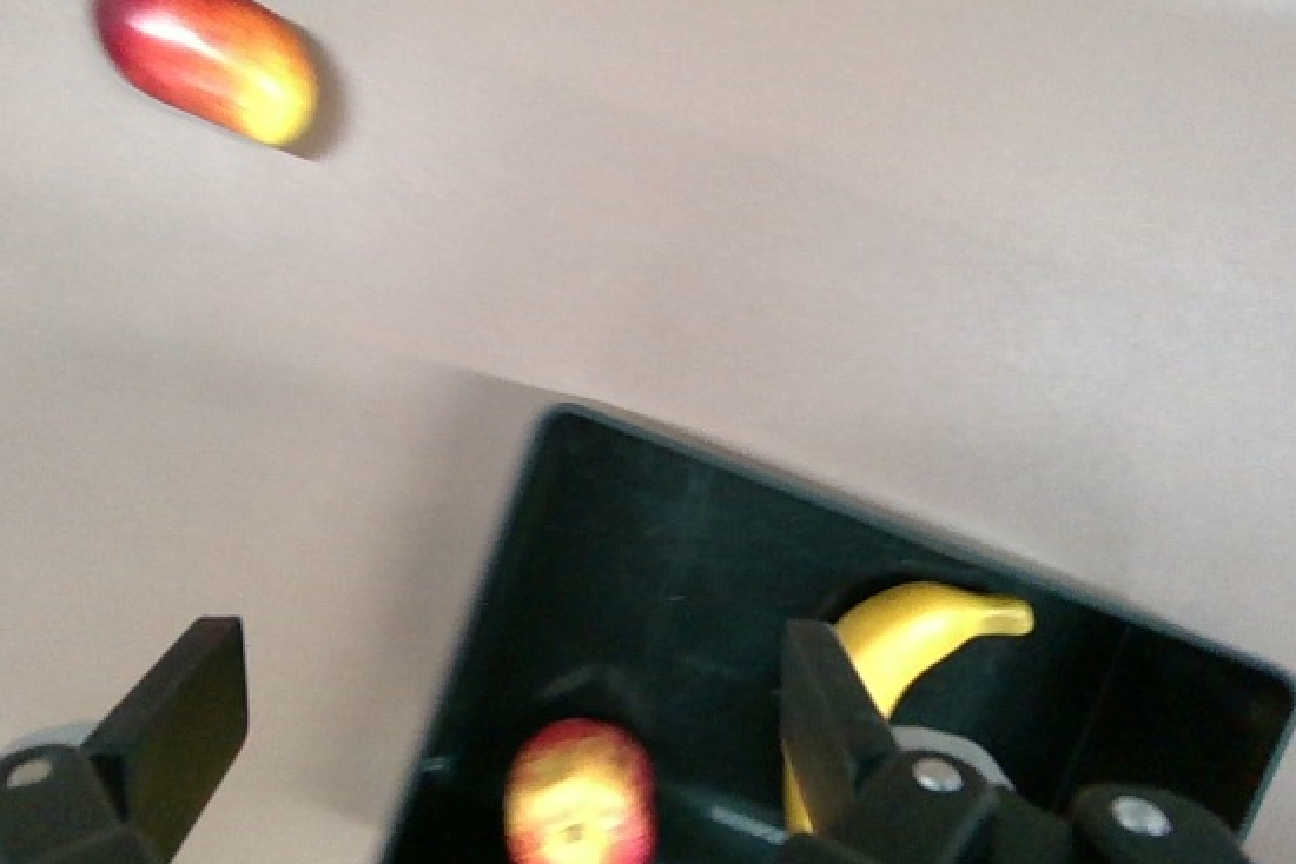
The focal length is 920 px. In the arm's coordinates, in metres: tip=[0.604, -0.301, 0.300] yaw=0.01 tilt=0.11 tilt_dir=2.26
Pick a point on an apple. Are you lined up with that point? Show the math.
Apple: pixel (580, 820)
Spot straight below the gripper: (592, 440)
Offset right in the picture ≈ -0.005 m
Offset up in the picture ≈ -0.163 m
Picture right, in the arm's axes = (cos(yaw), sin(yaw)) = (cos(0.01), sin(0.01)) = (1.000, 0.010)
Picture up, in the arm's axes = (-sin(yaw), cos(yaw)) = (-0.010, 1.000)
Move = offset right × picture right + offset up × picture up = -0.005 × (1.000, 0.010) + (-0.163) × (-0.010, 1.000) = (-0.003, -0.163) m
Target = tip + move = (0.604, -0.301) + (-0.003, -0.163) = (0.601, -0.464) m
Length of the move = √((-0.003)² + (-0.163)²) = 0.163 m
Lined up (within 0.02 m)? 0.163 ≥ 0.02, so no
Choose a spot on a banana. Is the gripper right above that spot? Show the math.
Banana: pixel (917, 625)
Spot straight below the gripper: (592, 440)
Offset right in the picture ≈ 0.152 m
Offset up in the picture ≈ -0.083 m
Picture right, in the arm's axes = (cos(yaw), sin(yaw)) = (cos(0.01), sin(0.01)) = (1.000, 0.010)
Picture up, in the arm's axes = (-sin(yaw), cos(yaw)) = (-0.010, 1.000)
Move = offset right × picture right + offset up × picture up = 0.152 × (1.000, 0.010) + (-0.083) × (-0.010, 1.000) = (0.153, -0.081) m
Target = tip + move = (0.604, -0.301) + (0.153, -0.081) = (0.757, -0.382) m
Length of the move = √(0.153² + (-0.081)²) = 0.173 m
Lined up (within 0.02 m)? 0.173 ≥ 0.02, so no
